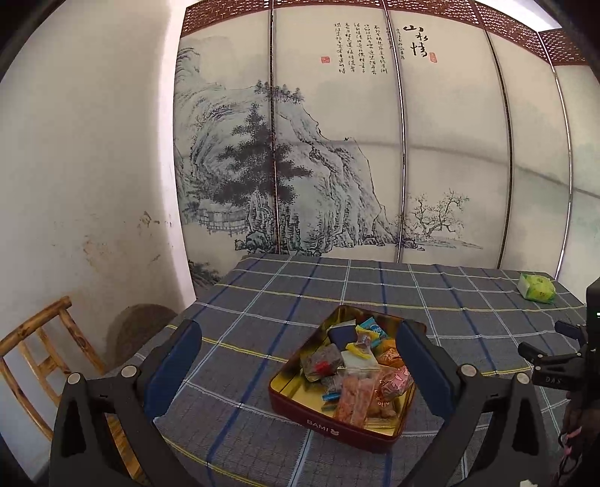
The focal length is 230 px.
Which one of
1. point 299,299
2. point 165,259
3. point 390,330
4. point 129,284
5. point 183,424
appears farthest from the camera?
point 165,259

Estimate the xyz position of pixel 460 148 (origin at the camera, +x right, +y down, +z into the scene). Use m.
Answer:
(0.619, -0.408, 0.650)

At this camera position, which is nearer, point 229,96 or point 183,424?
point 183,424

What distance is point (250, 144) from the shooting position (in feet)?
2.675

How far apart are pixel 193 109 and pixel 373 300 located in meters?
1.020

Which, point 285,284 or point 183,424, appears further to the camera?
point 285,284

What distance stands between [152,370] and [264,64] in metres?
1.013

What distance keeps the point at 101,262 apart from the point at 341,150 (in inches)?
40.07

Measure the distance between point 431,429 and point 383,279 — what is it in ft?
1.534

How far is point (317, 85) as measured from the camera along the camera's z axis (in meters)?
0.691

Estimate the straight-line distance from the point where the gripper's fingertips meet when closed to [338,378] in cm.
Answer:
21.7

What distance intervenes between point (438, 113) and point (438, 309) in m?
0.719

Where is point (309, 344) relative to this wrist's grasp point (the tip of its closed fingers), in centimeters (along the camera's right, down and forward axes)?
(1.7, 10.4, 21.1)

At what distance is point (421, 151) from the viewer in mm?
710

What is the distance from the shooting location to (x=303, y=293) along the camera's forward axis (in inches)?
22.56

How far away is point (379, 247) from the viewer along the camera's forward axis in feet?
2.870

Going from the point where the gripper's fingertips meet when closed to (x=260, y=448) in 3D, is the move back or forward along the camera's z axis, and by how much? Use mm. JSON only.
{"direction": "forward", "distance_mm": 71}

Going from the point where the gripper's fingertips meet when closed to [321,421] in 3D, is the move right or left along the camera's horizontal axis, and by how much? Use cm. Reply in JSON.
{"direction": "right", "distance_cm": 2.7}

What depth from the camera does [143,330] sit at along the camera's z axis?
2.785 ft

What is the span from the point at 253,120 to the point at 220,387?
87.4 centimetres

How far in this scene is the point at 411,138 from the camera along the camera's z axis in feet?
2.313

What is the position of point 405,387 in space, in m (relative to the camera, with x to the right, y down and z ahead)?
(0.133, 0.164, 0.229)

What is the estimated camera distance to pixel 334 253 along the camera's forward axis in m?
0.919

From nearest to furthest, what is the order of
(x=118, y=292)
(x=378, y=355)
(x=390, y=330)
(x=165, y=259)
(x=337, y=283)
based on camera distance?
(x=378, y=355), (x=390, y=330), (x=337, y=283), (x=118, y=292), (x=165, y=259)

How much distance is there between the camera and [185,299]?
1.148 m

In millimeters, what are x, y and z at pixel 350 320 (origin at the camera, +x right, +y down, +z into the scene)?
(100, 127, 427)
